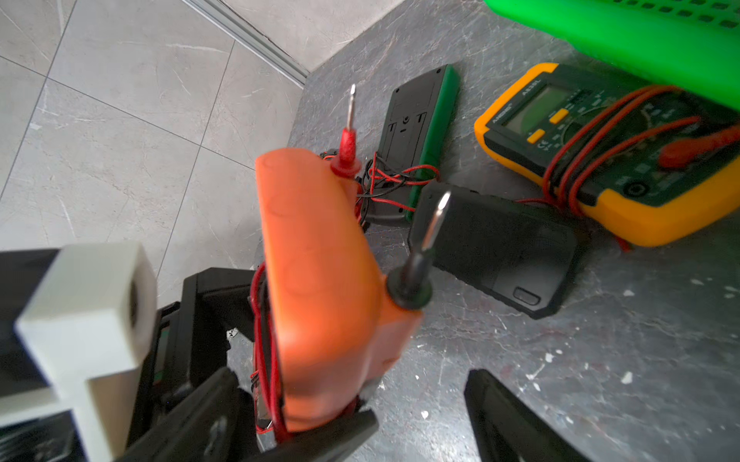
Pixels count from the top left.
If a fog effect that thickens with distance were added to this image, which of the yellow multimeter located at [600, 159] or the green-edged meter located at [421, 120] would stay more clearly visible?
The yellow multimeter.

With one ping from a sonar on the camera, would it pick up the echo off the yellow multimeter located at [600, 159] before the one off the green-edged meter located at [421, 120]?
Yes.

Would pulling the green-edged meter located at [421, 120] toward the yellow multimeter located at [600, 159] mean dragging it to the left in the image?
No.

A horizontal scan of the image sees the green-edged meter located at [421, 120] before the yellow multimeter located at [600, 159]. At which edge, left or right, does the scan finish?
Right.

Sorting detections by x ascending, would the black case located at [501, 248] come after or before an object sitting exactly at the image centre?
After.

